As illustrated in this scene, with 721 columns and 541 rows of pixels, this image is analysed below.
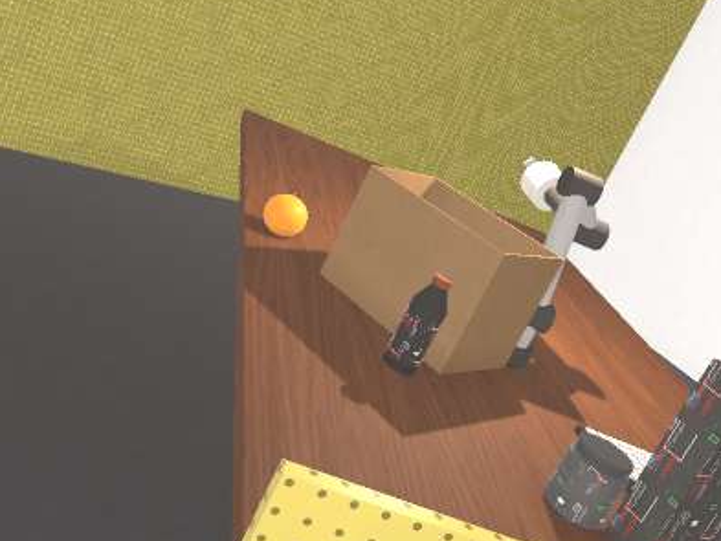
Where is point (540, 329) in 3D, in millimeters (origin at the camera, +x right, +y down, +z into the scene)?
(312, 100, 1559)

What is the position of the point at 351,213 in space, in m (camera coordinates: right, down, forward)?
(-0.018, -0.100, 1.513)

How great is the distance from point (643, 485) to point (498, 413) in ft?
0.878

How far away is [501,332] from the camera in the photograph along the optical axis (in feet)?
4.817

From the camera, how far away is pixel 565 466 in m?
1.158

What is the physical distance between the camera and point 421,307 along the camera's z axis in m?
1.298

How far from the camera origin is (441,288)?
1297 mm

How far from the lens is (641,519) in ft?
3.731

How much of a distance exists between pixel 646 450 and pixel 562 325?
1.564ft

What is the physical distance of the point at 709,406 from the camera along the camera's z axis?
1.088m

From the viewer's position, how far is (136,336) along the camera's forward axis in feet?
7.980

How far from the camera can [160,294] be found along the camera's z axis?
2732 mm

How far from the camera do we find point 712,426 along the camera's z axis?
1.082 meters

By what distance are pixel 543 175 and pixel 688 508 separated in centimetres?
75.9

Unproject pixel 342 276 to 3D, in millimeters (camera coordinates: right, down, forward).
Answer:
(-34, 9, 1523)

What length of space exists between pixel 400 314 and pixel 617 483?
1.449ft
